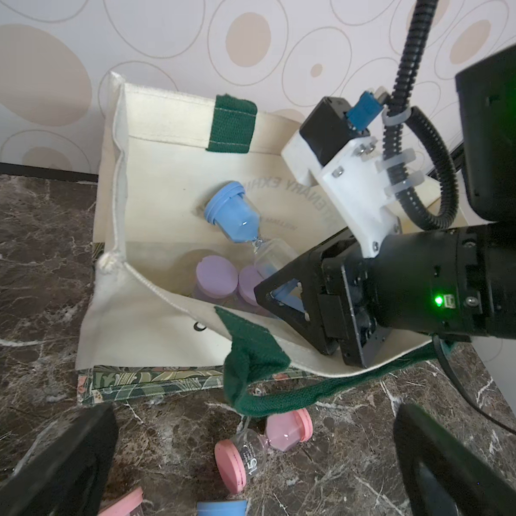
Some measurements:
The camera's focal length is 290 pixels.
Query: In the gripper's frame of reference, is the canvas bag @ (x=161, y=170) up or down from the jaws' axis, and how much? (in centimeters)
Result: Up: 4.4cm.
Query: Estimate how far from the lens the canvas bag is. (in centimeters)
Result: Approx. 21.8cm.
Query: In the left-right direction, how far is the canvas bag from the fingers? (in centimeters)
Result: Left: 7.0cm.
